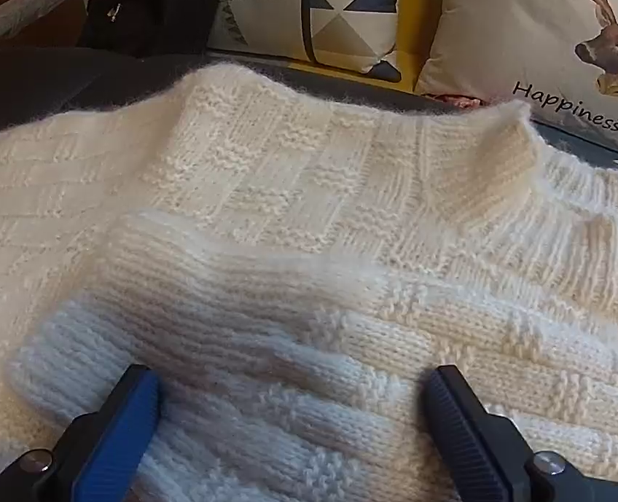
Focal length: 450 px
(1) Which object lies further away from the lens, pixel 517,159 or pixel 444,49?
Solution: Pixel 444,49.
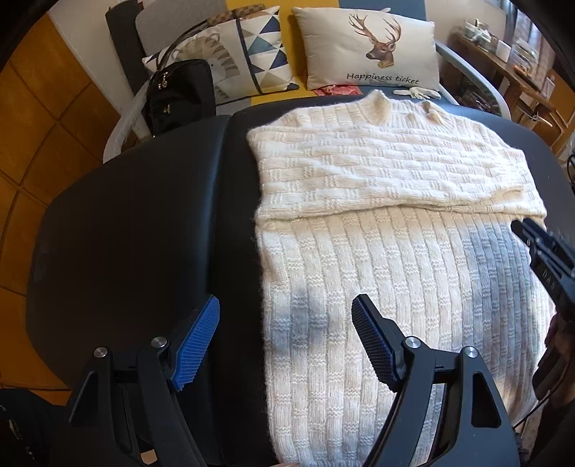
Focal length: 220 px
(2) Which object lies further away from the lens, pixel 163,149 or pixel 194,87?
Solution: Pixel 194,87.
